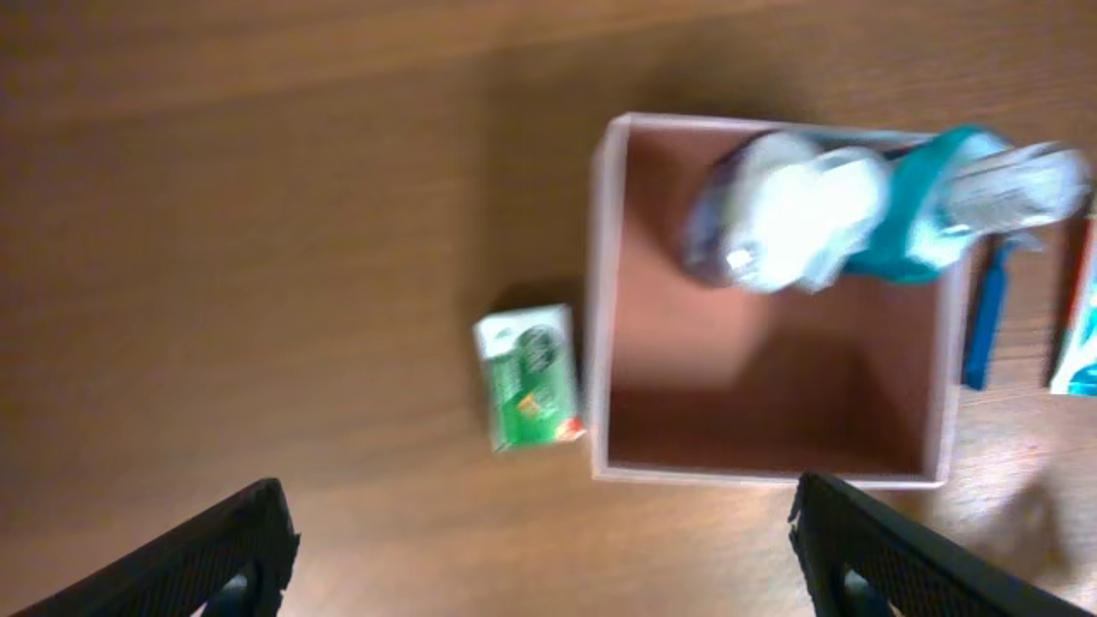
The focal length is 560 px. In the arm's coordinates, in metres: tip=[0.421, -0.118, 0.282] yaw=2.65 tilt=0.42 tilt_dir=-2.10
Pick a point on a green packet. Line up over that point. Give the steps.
Green packet: at (523, 336)
Where the gripper would land: (542, 348)
Offset right in the picture ≈ -0.012 m
Offset up in the picture ≈ 0.007 m
Picture right, in the arm's axes = (cos(yaw), sin(yaw)) = (cos(2.65), sin(2.65)) = (-0.882, 0.472)
Picture up, in the arm's axes = (-sin(yaw), cos(yaw)) = (-0.472, -0.882)
Move = offset right × picture right + offset up × picture up = -0.012 × (-0.882, 0.472) + 0.007 × (-0.472, -0.882) = (0.007, -0.012) m
Goal = tip + move = (0.421, -0.118) + (0.007, -0.012) = (0.428, -0.130) m
Length of the move = √(0.007² + (-0.012)²) = 0.014 m
Already lined up (within 0.02 m)? 0.014 < 0.02, so yes
